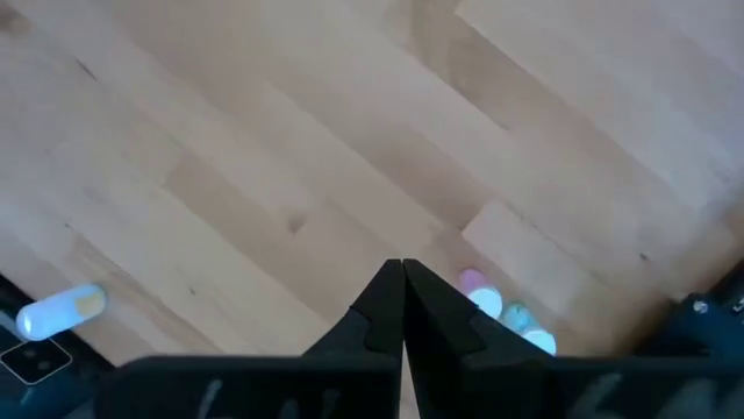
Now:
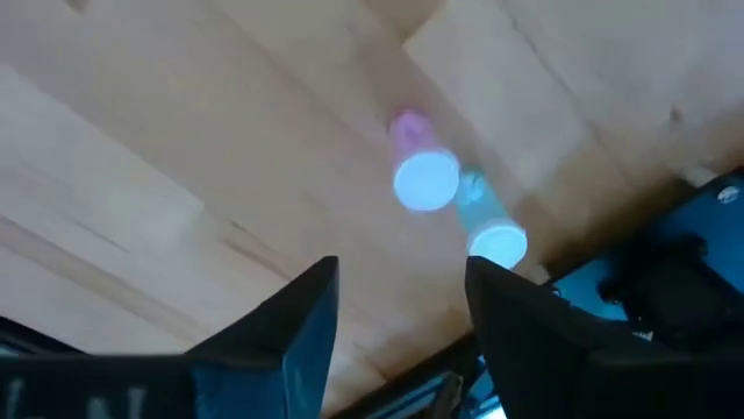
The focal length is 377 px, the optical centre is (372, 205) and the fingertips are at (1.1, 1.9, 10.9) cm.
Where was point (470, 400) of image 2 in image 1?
out of view
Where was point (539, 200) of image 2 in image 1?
[568, 322]
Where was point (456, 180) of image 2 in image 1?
[500, 305]
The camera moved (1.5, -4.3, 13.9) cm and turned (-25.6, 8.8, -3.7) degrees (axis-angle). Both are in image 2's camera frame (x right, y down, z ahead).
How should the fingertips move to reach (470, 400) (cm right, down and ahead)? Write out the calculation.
Same point in image 1: out of view, so can't triangulate
Depth by eye: about 27.3 cm
Right of the camera: about 7.2 cm
Down from the camera: about 14.3 cm
Offset = (right, down, depth) - fingertips = (7.2, 14.3, 27.3) - (1.1, 1.9, 10.9) = (6.1, 12.4, 16.4) cm
Would the fingertips close on that exact spot? no
